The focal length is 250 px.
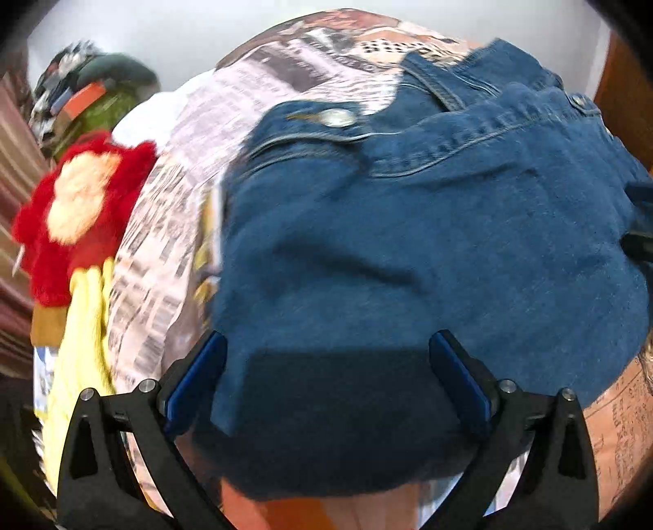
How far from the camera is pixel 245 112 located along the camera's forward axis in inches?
10.21

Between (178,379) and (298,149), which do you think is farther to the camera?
(298,149)

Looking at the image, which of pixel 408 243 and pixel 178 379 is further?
pixel 408 243

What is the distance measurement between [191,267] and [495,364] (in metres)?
0.195

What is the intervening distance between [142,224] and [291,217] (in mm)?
168

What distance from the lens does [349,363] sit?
0.101m

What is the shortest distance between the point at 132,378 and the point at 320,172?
0.169 meters

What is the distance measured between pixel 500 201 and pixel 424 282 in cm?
7.0

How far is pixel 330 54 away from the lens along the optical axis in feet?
1.011

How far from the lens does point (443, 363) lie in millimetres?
87

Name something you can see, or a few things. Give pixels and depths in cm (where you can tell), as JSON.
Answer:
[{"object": "yellow cloth", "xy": [81, 346]}, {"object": "blue denim garment", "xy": [428, 244], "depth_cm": 11.5}, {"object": "newspaper-print sheet", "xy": [172, 212], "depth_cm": 19.2}]

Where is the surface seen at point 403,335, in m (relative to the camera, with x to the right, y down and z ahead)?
(0.034, 0.032, 0.104)

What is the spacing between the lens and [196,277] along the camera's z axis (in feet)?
0.496

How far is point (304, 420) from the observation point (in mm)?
94

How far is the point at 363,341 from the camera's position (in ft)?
0.341

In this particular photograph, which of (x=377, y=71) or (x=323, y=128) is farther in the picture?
(x=377, y=71)

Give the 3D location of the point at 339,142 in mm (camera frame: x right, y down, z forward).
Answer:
(6, -61, 117)

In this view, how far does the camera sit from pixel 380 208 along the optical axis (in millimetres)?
127
